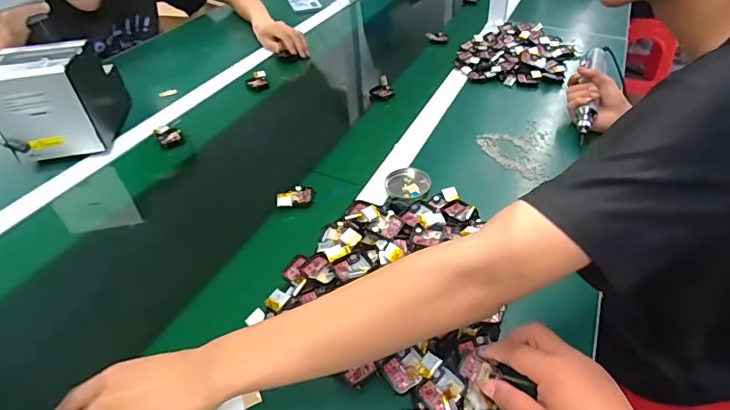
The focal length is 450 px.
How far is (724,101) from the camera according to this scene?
14.12 inches

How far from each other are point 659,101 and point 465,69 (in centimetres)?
59.9

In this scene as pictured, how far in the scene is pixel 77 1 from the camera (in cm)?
106.5

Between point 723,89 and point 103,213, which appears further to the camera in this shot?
point 103,213

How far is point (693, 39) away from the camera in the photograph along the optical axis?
44.8 cm

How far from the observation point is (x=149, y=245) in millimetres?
758

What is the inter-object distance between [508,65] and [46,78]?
2.591 feet

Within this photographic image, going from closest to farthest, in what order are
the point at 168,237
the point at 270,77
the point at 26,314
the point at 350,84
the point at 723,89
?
the point at 723,89, the point at 26,314, the point at 168,237, the point at 270,77, the point at 350,84

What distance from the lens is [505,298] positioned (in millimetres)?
369

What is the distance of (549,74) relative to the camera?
87.7 cm

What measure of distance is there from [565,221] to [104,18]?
121.6cm

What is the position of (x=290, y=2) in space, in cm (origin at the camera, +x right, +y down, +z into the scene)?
(-20.7, -57.7, 128.3)

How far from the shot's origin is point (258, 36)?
104.9 cm

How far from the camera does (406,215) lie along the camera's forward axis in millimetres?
579

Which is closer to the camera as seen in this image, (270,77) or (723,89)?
(723,89)

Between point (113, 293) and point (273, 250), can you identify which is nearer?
point (273, 250)

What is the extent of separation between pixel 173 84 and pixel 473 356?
46.60 inches

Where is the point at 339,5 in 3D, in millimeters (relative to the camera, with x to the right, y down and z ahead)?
(-71, -580, 1297)

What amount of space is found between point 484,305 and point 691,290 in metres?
0.312

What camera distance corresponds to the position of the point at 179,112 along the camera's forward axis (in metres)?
0.848

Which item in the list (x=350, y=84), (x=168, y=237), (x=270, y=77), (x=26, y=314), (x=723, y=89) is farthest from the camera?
(x=350, y=84)

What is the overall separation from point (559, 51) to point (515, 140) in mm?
342

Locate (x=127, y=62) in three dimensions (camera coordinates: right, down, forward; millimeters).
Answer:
(-613, -374, 1231)
